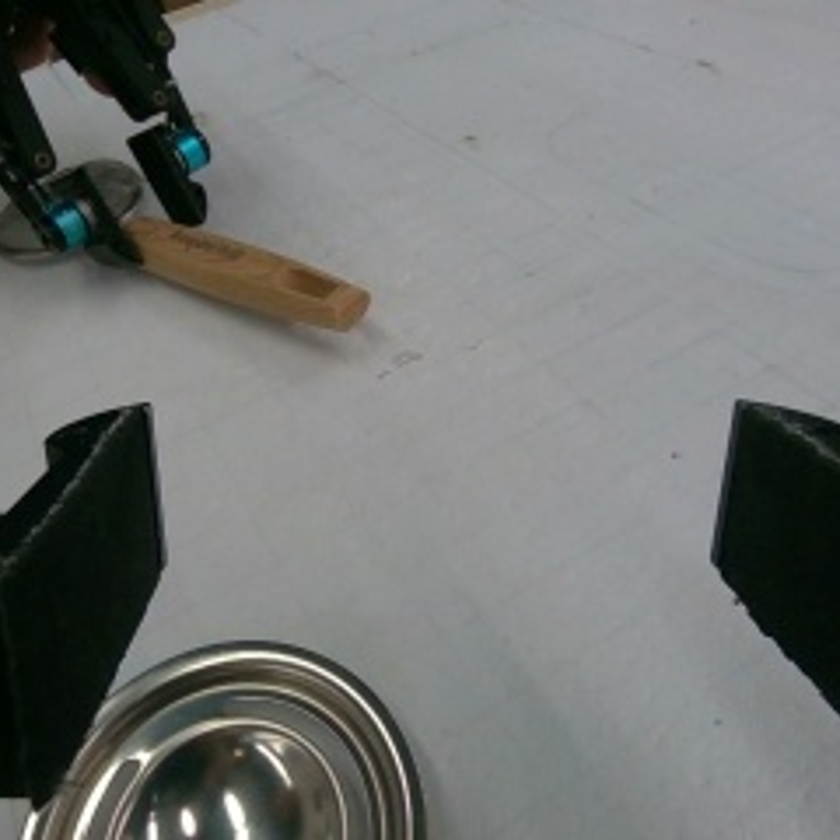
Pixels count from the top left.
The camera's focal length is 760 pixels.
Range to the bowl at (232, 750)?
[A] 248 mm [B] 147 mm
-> B
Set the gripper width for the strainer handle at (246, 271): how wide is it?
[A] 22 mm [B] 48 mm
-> A
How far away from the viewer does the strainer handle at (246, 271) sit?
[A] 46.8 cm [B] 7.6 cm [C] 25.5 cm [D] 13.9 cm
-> C
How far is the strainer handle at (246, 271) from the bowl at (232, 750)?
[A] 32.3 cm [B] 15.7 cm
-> B
